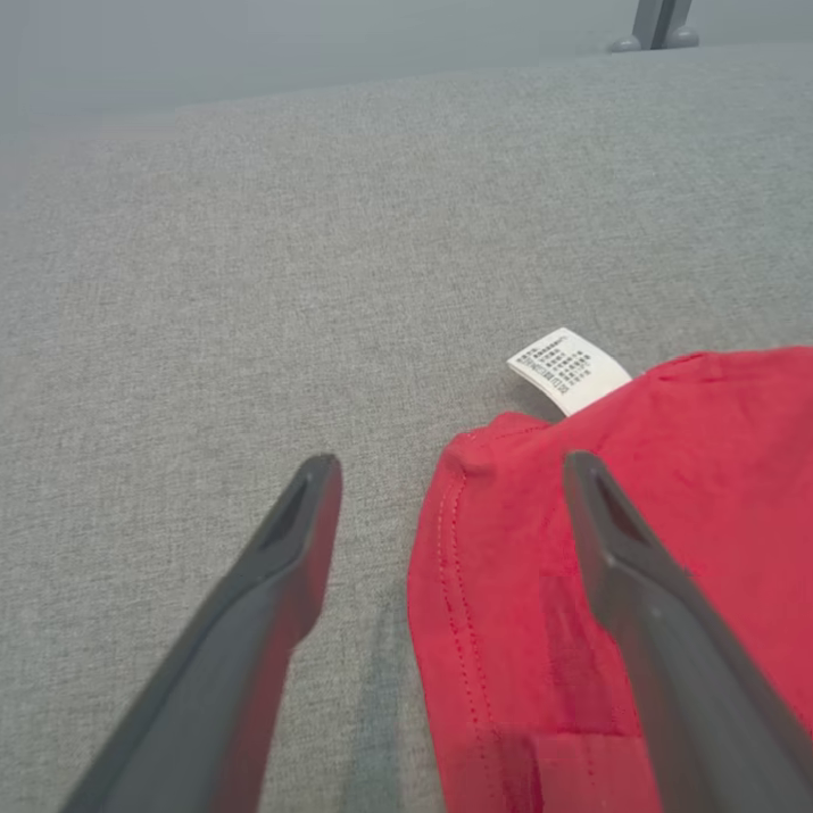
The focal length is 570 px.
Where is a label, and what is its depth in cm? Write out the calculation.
Location: (564, 365)
Endpoints: (536, 342), (602, 396)
Span in the image = sqrt((602 - 536)^2 + (396 - 342)^2) = 85 px
Physical span: about 2.9 cm
Distance from the camera = focal length * physical span / span in the image = 570 * 2.9 / 85 = 19.4 cm
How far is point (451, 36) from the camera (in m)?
0.564
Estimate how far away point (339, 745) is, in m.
0.151
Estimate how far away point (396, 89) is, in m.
0.334
